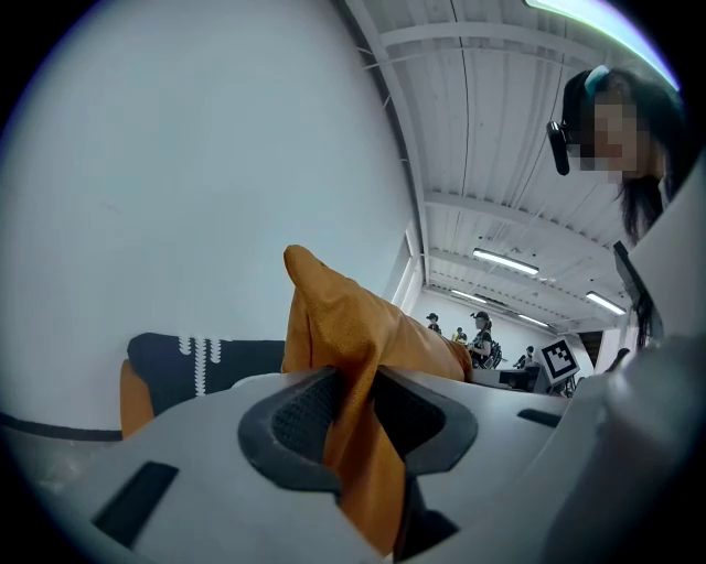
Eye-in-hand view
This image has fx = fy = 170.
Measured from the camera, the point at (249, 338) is 756 millimetres away.
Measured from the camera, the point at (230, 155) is 428 millimetres away.
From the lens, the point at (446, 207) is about 2045 millimetres away.
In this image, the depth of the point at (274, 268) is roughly 781 millimetres.
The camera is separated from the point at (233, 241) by 565 millimetres.
